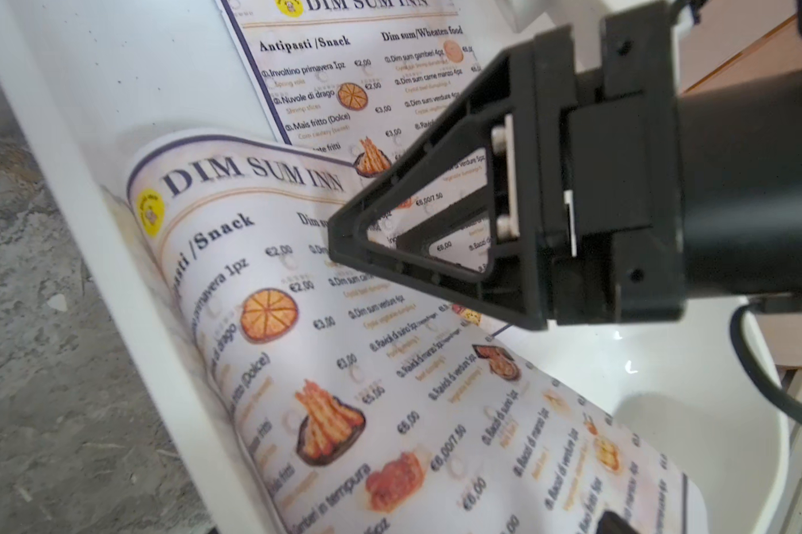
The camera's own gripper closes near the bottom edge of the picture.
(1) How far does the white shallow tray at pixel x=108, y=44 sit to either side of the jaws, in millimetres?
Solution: 121mm left
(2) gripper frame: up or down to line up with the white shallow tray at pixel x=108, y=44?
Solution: up
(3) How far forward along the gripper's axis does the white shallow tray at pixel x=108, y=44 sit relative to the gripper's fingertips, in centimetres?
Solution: 11.7cm
